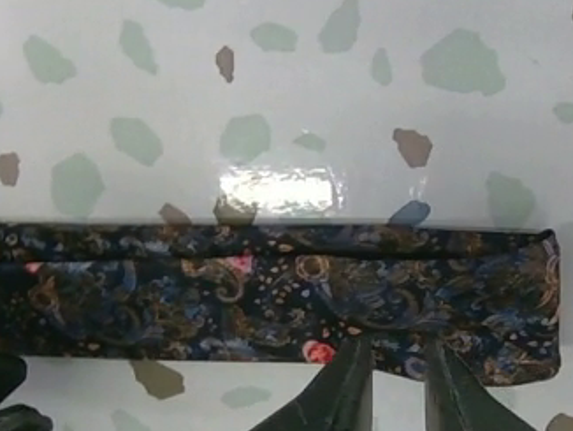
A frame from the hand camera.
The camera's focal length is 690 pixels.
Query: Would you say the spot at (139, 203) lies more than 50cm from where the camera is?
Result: no
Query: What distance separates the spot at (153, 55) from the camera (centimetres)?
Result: 18.9cm from the camera.
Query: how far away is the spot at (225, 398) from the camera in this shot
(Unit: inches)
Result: Depth: 8.7in.
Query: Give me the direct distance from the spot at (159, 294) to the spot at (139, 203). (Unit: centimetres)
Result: Straight line: 2.6cm.
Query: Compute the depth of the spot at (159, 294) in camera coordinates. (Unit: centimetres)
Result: Approximately 20.4cm.
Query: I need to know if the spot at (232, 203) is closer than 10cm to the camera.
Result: no
